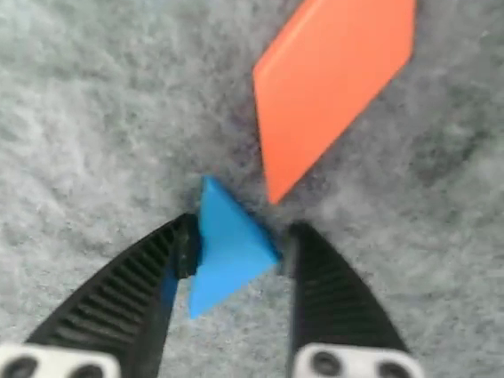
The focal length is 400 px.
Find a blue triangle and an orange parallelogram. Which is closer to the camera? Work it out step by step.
Blue triangle: at (228, 258), depth ≈ 11.5 cm
Orange parallelogram: at (335, 68), depth ≈ 8.9 cm
Depths: 8.9 < 11.5
Closer: orange parallelogram
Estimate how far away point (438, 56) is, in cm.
9.5
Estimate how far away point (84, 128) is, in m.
0.10
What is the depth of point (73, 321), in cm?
8.3
